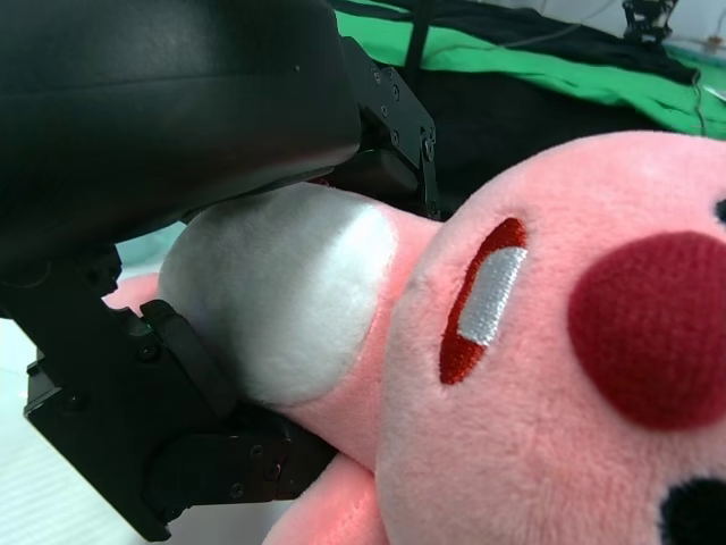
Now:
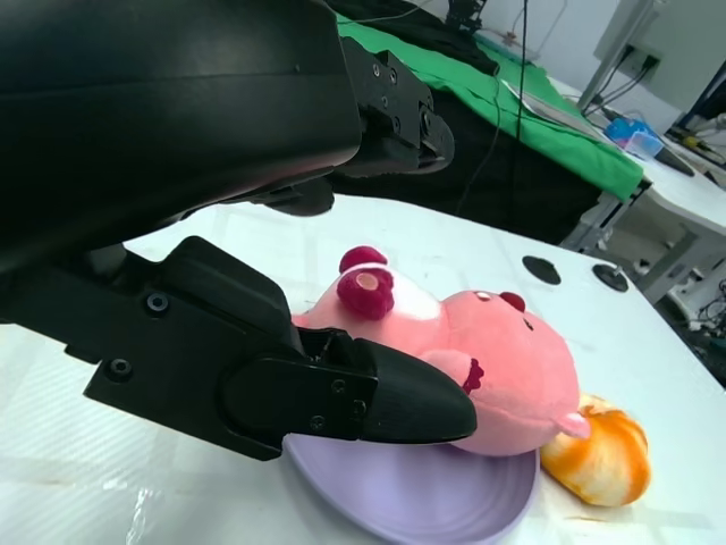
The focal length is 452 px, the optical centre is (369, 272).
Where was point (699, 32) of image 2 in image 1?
out of view
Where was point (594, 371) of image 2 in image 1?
out of view
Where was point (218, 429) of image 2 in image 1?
on the gripper
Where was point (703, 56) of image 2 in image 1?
out of view
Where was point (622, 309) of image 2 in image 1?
out of view
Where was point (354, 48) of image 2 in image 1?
on the gripper
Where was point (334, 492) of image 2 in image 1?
out of view
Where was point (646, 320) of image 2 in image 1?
out of view
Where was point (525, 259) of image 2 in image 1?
out of view
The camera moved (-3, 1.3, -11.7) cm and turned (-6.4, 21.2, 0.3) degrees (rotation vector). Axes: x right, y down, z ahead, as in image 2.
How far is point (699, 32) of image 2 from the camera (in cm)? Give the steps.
Match in image 1: out of view, so can't triangulate
Depth ≈ 112.5 cm
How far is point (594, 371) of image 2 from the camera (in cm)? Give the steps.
Match in image 1: out of view, so can't triangulate
Depth ≈ 47.2 cm
